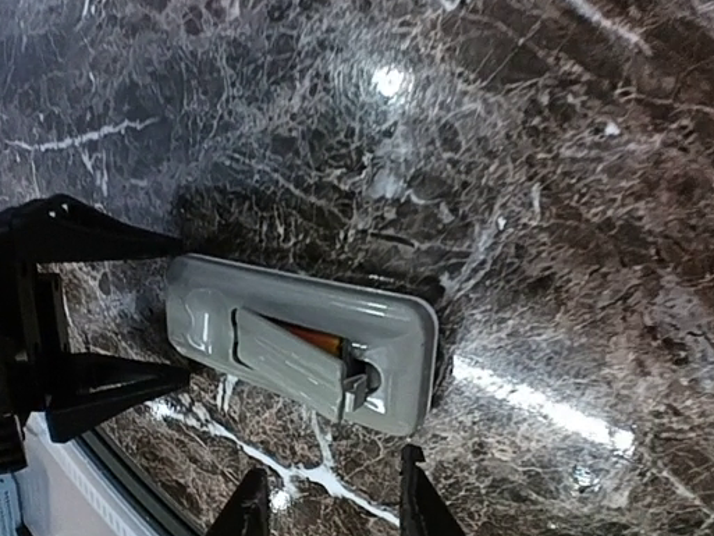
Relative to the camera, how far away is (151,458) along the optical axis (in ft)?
0.941

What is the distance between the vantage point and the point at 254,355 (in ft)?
0.577

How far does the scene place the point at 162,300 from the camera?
24.6 centimetres

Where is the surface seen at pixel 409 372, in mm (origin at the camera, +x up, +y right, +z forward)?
(-34, 17, 153)

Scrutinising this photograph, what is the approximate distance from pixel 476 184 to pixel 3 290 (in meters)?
0.196

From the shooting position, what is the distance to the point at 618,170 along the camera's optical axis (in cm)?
12.2

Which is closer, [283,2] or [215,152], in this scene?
[283,2]

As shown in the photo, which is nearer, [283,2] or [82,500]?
[283,2]

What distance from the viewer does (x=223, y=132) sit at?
0.201 metres

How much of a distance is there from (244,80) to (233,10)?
0.116 ft

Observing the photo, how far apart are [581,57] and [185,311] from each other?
0.584 ft

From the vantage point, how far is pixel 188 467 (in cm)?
26.2

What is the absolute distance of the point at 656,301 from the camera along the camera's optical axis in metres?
0.122

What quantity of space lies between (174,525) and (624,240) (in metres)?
0.327

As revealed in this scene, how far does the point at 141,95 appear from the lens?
0.754 ft

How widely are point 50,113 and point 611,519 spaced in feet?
1.367

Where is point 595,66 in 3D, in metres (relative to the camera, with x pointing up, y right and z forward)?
(0.058, 0.071, 0.120)

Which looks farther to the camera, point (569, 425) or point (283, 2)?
point (283, 2)

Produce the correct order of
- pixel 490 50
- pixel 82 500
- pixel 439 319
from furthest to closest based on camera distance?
1. pixel 82 500
2. pixel 439 319
3. pixel 490 50

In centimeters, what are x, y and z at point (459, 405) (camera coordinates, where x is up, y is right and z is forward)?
(-4.9, 3.7, 16.2)

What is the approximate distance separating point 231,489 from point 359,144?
199mm

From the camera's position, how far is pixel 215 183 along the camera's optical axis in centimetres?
20.8

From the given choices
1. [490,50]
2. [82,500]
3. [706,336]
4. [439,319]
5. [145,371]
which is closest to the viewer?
[706,336]
